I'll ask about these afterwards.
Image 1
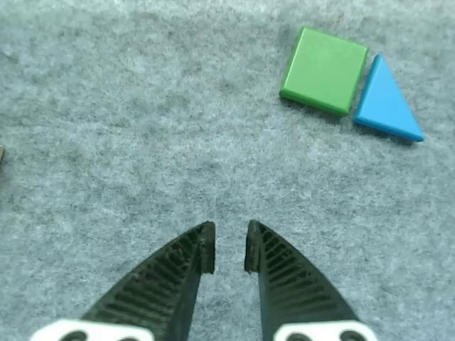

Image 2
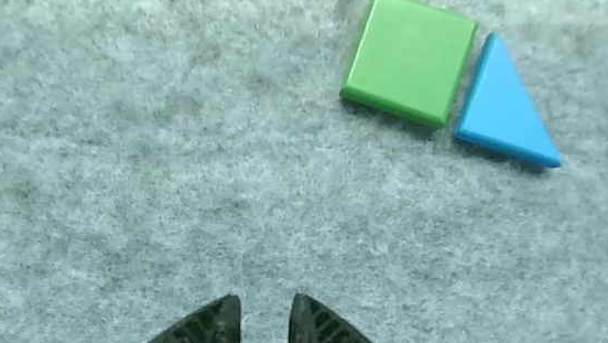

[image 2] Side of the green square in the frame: right.
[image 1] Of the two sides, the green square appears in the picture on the right.
